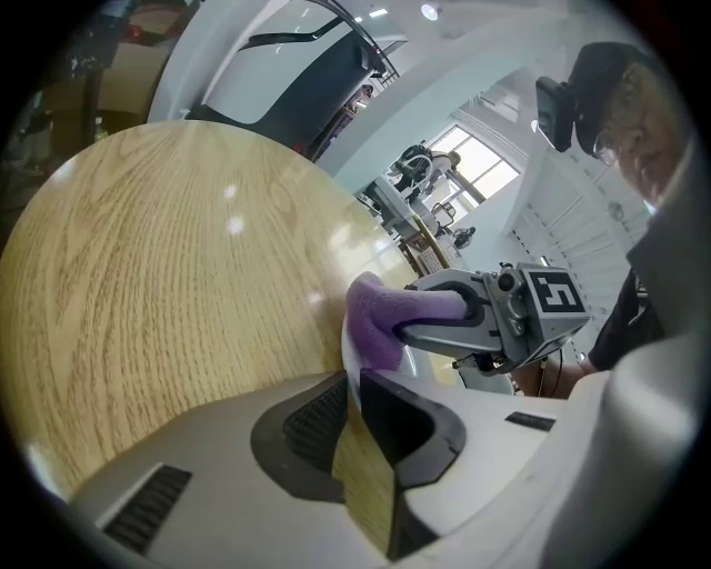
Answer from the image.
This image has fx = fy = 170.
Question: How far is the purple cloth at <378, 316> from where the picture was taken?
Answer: The purple cloth at <378, 316> is at a depth of 130 millimeters.

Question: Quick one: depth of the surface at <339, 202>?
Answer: The estimated depth of the surface at <339, 202> from the camera is 314 millimeters.

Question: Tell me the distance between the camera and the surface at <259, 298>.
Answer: Looking through the camera, the surface at <259, 298> is about 98 millimeters away.

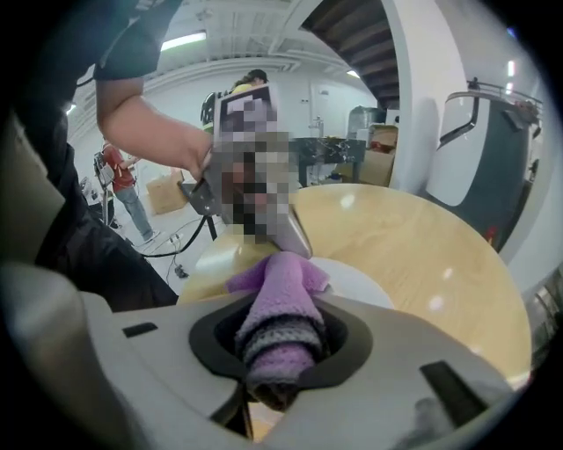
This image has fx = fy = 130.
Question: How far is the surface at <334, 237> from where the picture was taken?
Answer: The surface at <334, 237> is at a depth of 192 millimeters.

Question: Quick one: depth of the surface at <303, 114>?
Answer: The estimated depth of the surface at <303, 114> from the camera is 2581 millimeters.

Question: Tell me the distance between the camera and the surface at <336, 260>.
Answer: Looking through the camera, the surface at <336, 260> is about 154 millimeters away.

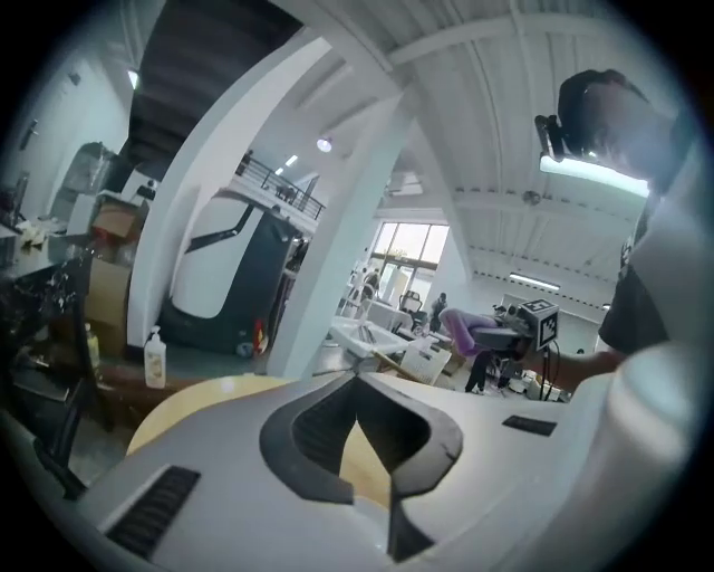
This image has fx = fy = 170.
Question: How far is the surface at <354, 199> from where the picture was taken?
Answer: The surface at <354, 199> is at a depth of 839 millimeters.

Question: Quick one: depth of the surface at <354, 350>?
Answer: The estimated depth of the surface at <354, 350> from the camera is 785 millimeters.

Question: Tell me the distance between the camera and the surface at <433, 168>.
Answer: Looking through the camera, the surface at <433, 168> is about 1598 millimeters away.

